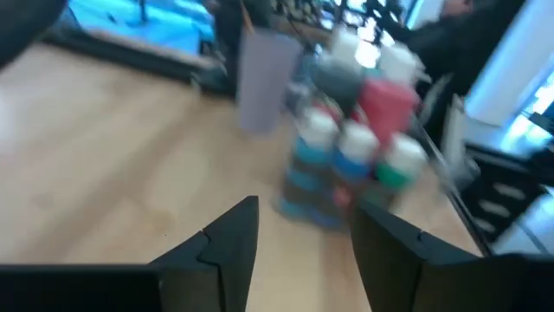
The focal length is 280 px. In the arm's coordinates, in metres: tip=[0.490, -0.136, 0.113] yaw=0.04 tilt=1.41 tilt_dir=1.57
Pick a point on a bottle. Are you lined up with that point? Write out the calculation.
Bottle: at (399, 168)
Where the gripper would land if it went straight down: below the picture
Offset right in the picture ≈ 0.104 m
Offset up in the picture ≈ 0.117 m
Picture right, in the arm's axes = (cos(yaw), sin(yaw)) = (cos(0.04), sin(0.04)) = (0.999, 0.040)
Picture up, in the arm's axes = (-sin(yaw), cos(yaw)) = (-0.040, 0.999)
Move = offset right × picture right + offset up × picture up = 0.104 × (0.999, 0.040) + 0.117 × (-0.040, 0.999) = (0.099, 0.121) m
Goal = tip + move = (0.490, -0.136) + (0.099, 0.121) = (0.589, -0.015) m
Distance to move = √(0.099² + 0.121²) = 0.156 m
Lined up (within 0.02 m)? 0.156 ≥ 0.02, so no
